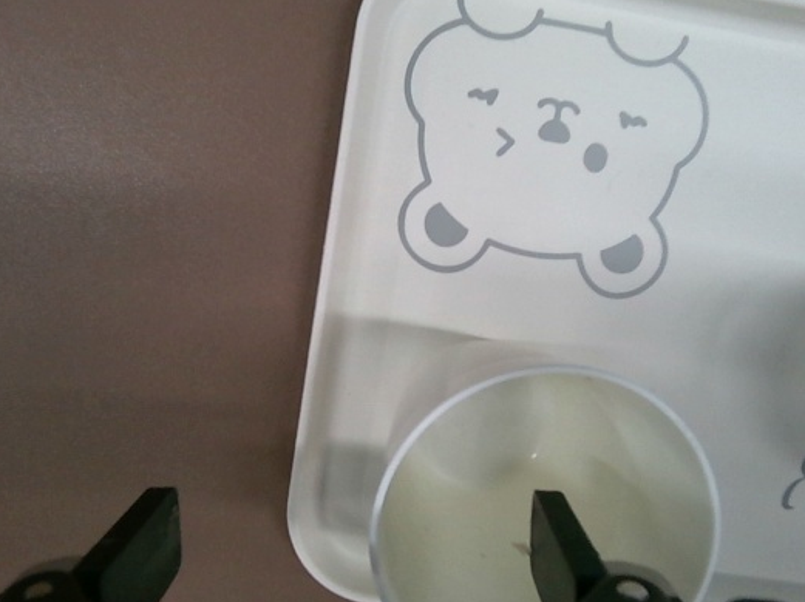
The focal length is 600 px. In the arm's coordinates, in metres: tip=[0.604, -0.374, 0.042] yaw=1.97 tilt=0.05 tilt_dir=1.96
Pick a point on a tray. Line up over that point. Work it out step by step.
Tray: at (759, 152)
Spot straight below the gripper: (357, 462)
Gap right in the picture ≈ 0.140 m
Gap up in the picture ≈ 0.106 m
Picture right, in the arm's axes = (cos(yaw), sin(yaw)) = (cos(1.97), sin(1.97)) = (-0.389, 0.921)
Picture up, in the arm's axes = (-sin(yaw), cos(yaw)) = (-0.921, -0.389)
Move = gap right × picture right + gap up × picture up = 0.140 × (-0.389, 0.921) + 0.106 × (-0.921, -0.389) = (-0.152, 0.088) m
Target = tip + move = (0.604, -0.374) + (-0.152, 0.088) = (0.452, -0.286) m
Distance to move = √((-0.152)² + 0.088²) = 0.176 m
Lined up to begin with (within 0.02 m)? 0.176 ≥ 0.02, so no
